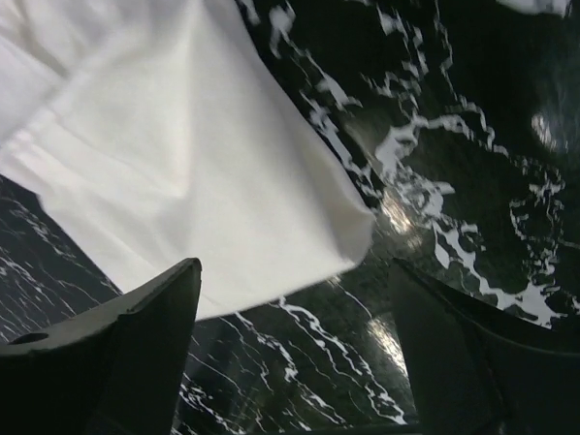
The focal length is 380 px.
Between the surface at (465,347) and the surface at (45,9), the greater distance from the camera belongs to the surface at (45,9).
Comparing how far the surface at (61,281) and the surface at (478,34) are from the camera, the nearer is the surface at (478,34).
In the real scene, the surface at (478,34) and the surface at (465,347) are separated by one hundred twenty-five millimetres, point to point.
